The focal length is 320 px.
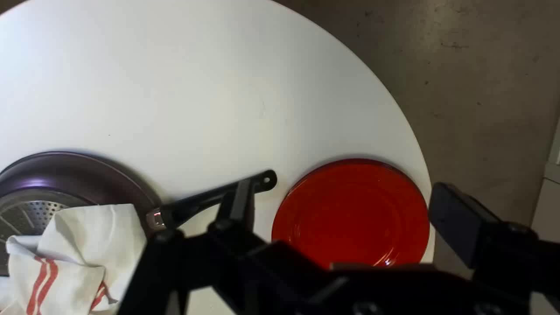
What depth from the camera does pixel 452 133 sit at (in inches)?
52.87

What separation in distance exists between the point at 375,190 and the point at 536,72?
1.230m

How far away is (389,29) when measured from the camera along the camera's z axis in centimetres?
122.5

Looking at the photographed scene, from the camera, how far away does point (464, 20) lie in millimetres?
1215

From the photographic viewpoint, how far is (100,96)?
479mm

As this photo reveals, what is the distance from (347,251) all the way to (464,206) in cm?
41.9

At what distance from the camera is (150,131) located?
1.626 ft

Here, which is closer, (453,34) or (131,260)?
(131,260)

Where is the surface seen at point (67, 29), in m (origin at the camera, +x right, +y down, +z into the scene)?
(-0.301, -0.182, 0.452)

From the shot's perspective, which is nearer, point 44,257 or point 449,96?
point 44,257

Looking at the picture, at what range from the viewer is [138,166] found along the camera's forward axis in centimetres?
51.1

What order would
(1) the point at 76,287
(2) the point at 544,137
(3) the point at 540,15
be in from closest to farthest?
(1) the point at 76,287 < (3) the point at 540,15 < (2) the point at 544,137

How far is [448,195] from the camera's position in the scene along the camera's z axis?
14.4 centimetres

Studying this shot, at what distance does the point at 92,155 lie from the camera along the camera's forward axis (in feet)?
1.648

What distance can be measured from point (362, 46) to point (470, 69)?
1.453 feet

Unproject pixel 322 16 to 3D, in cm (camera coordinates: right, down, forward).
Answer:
(15.6, -53.1, 120.4)

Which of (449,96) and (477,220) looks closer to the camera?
(477,220)

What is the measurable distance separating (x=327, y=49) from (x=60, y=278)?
493mm

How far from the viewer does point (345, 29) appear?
122.1cm

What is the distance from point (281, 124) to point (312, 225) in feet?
0.558

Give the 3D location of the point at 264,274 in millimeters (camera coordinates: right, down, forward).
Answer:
(-5, 32, 90)

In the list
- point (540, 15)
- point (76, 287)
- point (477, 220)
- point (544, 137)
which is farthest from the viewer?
point (544, 137)

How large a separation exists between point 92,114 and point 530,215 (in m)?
1.755
